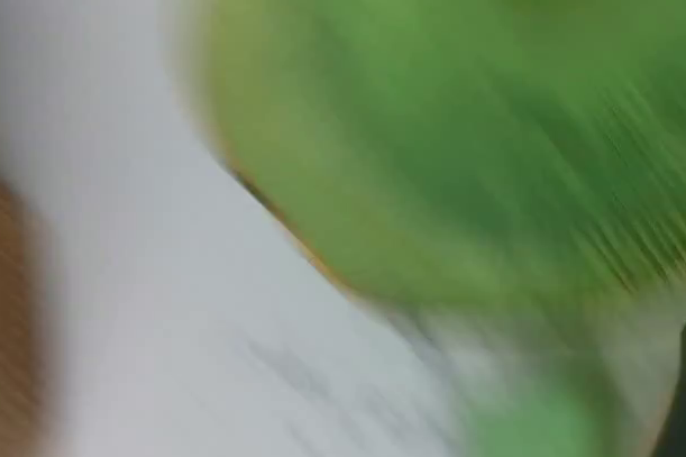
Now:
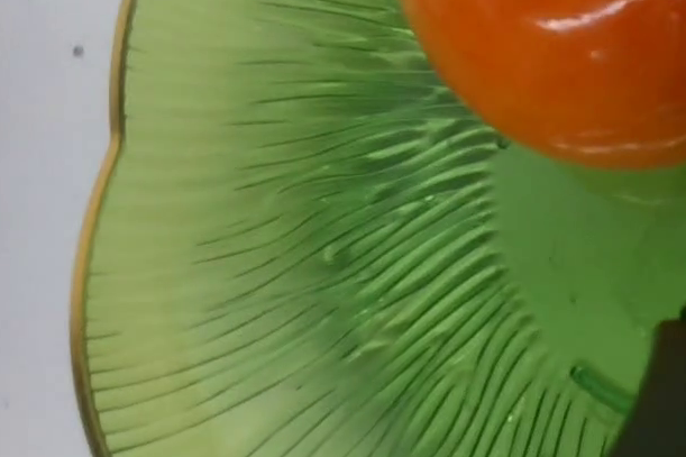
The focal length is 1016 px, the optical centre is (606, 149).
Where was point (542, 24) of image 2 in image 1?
out of view
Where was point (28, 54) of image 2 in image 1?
out of view
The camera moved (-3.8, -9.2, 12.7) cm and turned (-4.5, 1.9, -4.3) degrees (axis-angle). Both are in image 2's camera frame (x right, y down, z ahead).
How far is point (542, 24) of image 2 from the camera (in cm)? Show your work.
In image 1: out of view, so can't triangulate
Depth by eye ≈ 16.4 cm
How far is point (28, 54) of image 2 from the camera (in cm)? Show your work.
In image 1: out of view, so can't triangulate
Depth by eye ≈ 27.8 cm
